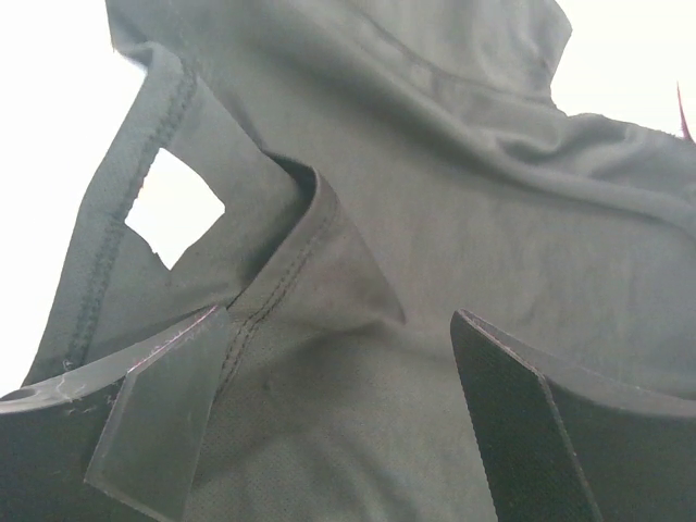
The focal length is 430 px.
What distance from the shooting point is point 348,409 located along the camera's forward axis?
6.92 inches

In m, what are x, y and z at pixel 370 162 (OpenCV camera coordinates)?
(0.014, -0.046, 0.190)

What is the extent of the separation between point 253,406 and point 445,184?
0.136 m

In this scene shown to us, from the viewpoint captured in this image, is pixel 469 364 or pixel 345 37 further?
pixel 345 37

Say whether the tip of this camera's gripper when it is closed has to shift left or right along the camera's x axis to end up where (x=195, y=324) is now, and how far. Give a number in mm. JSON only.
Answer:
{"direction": "left", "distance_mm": 40}

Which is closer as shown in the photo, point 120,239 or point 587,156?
point 120,239

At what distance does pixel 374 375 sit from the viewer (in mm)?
184

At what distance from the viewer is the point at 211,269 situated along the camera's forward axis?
5.84 inches

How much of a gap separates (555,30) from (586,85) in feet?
0.138

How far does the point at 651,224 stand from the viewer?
1.009 feet

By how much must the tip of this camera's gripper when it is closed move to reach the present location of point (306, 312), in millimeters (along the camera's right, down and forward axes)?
(-11, 0, 15)

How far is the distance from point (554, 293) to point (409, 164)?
0.396 ft

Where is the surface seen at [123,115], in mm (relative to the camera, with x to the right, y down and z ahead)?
(-73, -50, 142)

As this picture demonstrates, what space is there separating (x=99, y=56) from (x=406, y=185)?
13.0 centimetres

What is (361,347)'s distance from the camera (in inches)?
7.19

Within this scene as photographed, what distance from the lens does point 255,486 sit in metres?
0.154

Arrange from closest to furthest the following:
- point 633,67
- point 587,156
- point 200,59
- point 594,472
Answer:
1. point 594,472
2. point 200,59
3. point 587,156
4. point 633,67

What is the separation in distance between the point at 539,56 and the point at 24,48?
260 millimetres

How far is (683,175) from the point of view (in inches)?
12.65

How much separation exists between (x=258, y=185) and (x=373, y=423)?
0.356ft

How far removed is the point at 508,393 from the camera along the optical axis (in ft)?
0.321

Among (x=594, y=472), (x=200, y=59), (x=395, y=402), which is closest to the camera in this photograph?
(x=594, y=472)

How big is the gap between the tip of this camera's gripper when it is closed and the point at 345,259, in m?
0.031

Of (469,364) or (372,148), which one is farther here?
(372,148)

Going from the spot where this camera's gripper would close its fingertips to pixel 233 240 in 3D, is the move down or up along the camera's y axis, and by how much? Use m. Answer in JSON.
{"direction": "up", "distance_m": 0.027}

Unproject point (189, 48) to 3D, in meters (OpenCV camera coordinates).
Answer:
(-0.055, -0.079, 0.155)

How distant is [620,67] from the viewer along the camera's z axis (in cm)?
30.1
